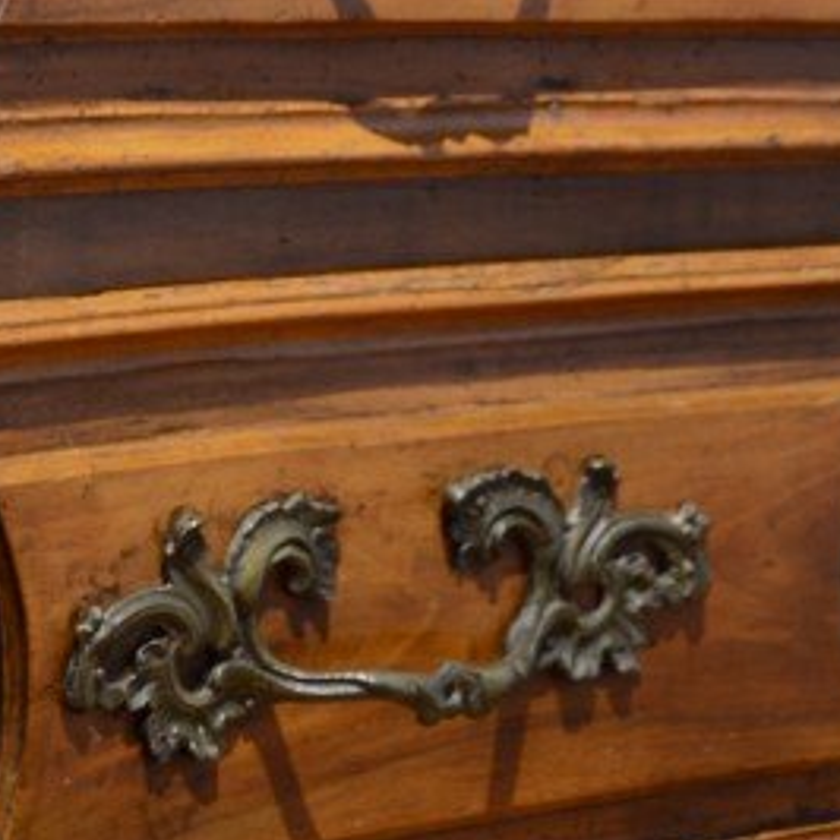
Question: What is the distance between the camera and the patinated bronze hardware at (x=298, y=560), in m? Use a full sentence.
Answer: The distance from the camera to the patinated bronze hardware at (x=298, y=560) is 1.300 m.

